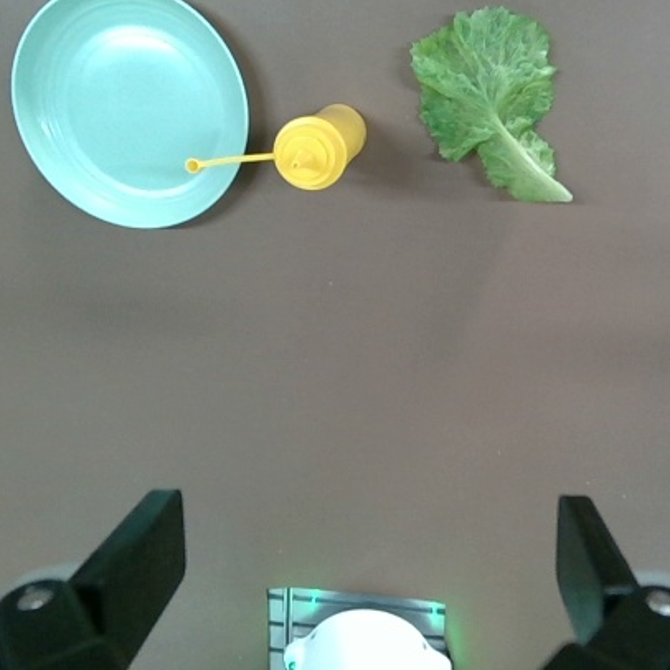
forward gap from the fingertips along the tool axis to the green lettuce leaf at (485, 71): 0.368 m
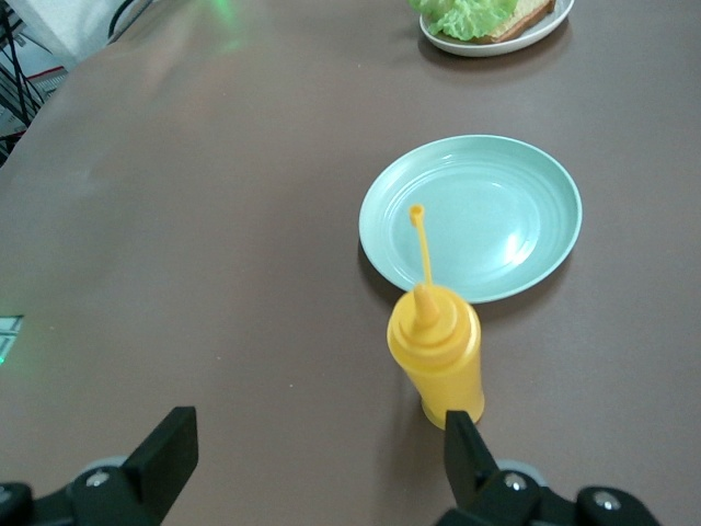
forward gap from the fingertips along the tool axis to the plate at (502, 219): 0.244 m
